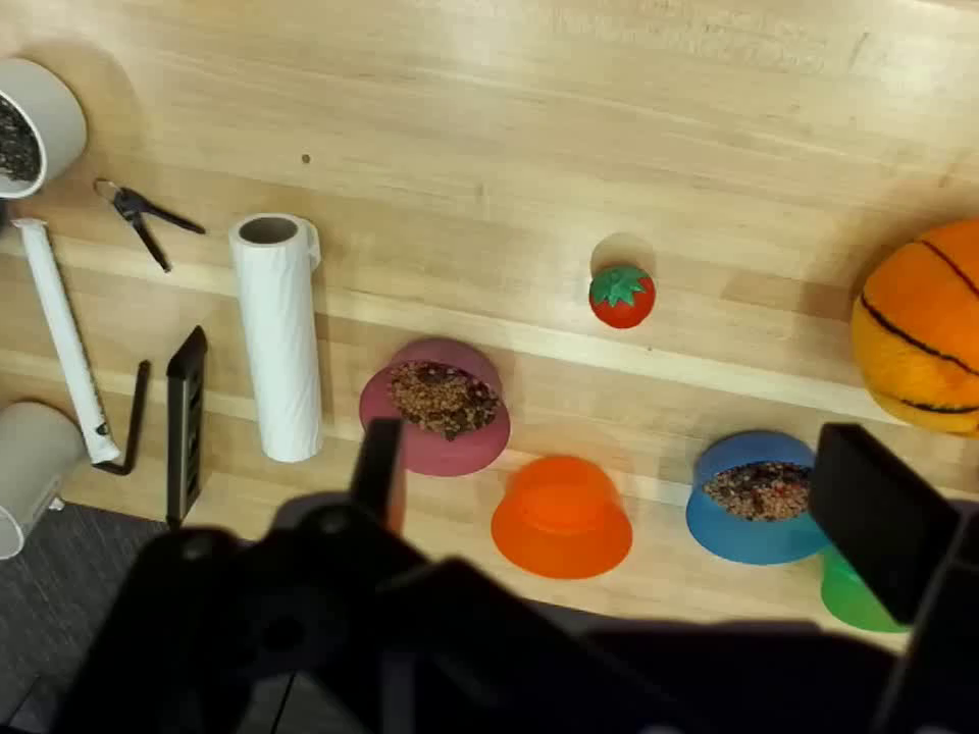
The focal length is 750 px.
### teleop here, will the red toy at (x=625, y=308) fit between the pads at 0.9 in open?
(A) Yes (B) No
(B) No

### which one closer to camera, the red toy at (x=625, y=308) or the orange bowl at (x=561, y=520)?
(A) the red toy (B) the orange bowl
(A) the red toy

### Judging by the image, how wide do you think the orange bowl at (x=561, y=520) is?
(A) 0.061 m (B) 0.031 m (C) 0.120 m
(C) 0.120 m

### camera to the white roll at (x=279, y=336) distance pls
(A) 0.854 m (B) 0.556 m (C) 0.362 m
(B) 0.556 m

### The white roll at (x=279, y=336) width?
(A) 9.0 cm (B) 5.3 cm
(B) 5.3 cm

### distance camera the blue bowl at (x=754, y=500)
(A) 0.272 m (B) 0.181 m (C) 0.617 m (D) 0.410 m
(C) 0.617 m

